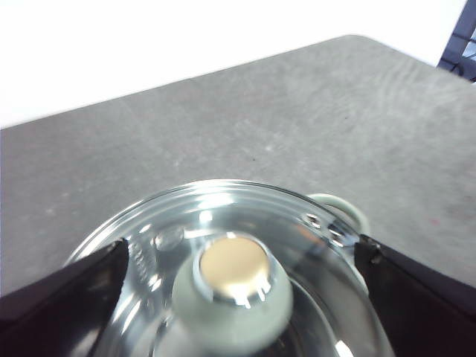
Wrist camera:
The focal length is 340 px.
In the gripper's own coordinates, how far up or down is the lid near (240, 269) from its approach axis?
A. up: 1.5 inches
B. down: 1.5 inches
B
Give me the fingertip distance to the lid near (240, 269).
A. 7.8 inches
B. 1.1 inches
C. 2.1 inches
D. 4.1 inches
C
